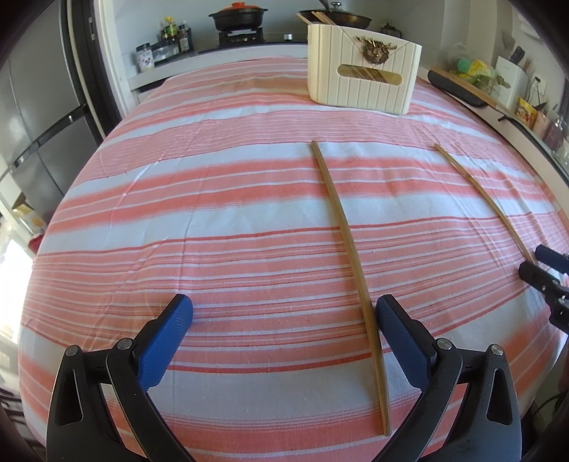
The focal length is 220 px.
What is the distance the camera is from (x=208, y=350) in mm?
95

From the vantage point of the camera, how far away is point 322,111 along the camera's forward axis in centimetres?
25.4

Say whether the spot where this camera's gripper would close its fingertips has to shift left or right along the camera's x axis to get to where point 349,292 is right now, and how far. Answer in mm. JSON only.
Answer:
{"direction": "right", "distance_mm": 37}

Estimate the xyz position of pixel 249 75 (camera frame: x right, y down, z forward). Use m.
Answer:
(-0.072, -0.354, 0.389)

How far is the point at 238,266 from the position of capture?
12.4 centimetres

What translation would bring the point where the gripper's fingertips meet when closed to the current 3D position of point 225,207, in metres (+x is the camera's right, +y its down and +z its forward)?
(-0.040, -0.055, 0.022)

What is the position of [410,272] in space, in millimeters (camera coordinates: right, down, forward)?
(80, 23, 119)

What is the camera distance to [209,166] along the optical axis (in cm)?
18.4

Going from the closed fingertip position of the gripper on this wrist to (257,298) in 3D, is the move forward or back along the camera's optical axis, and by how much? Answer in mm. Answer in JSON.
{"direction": "back", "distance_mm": 18}

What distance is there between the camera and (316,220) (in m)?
0.144

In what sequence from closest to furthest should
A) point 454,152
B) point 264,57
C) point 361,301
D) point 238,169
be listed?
1. point 361,301
2. point 238,169
3. point 454,152
4. point 264,57

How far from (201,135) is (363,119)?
0.200 metres

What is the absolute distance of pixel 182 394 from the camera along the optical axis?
79mm

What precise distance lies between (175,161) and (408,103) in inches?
13.05

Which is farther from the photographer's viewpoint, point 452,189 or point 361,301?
point 452,189

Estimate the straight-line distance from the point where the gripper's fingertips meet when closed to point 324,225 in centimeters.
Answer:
5.1

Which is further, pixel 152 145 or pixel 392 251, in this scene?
pixel 152 145

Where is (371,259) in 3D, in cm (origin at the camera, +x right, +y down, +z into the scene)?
(5.4, 1.5, 12.6)

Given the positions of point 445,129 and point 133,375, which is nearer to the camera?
point 133,375

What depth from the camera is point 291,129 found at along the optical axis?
0.725 feet

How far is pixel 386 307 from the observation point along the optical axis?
0.305 ft

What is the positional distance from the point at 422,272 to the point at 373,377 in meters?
0.072

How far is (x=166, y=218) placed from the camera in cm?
14.9

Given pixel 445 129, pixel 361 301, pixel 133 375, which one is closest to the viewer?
pixel 133 375

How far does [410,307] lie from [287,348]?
0.072 metres

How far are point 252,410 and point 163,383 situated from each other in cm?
4.8

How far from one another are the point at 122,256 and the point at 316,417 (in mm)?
159
